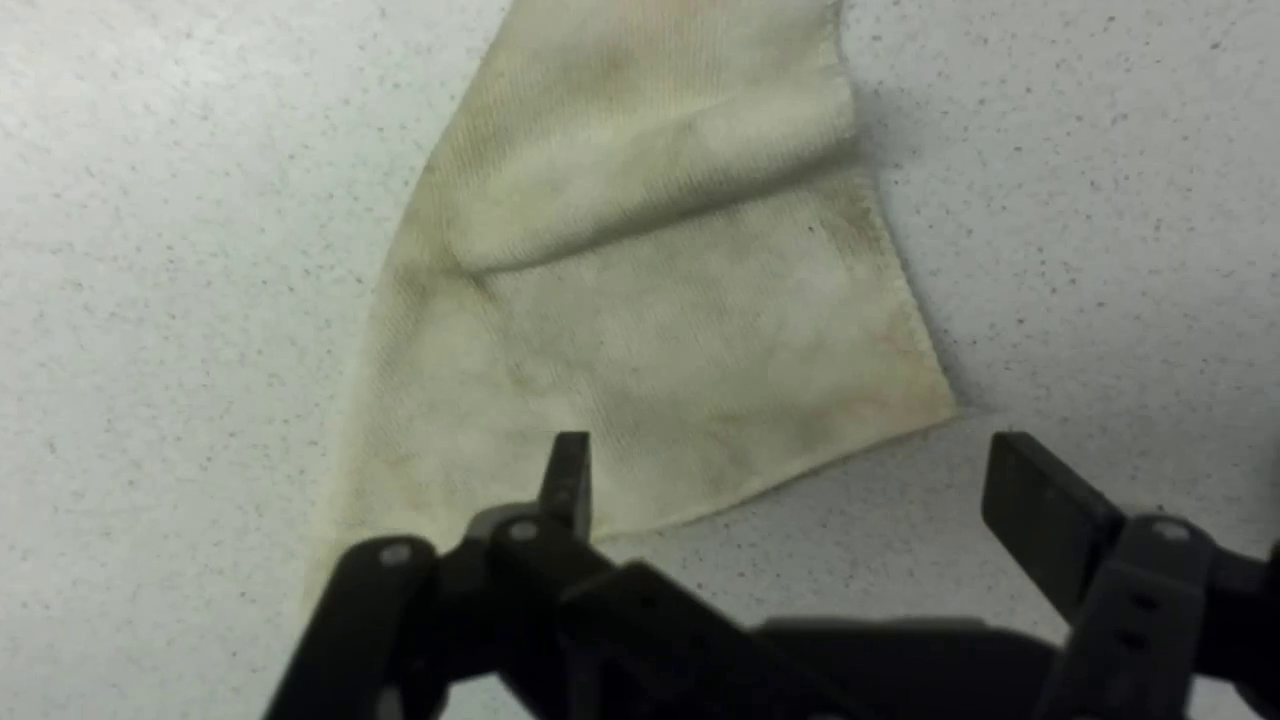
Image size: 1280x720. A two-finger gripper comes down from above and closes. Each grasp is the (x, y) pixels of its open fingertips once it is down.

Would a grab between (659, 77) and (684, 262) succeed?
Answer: Yes

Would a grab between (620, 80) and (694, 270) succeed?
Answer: Yes

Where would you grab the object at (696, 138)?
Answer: [[636, 93], [678, 255]]

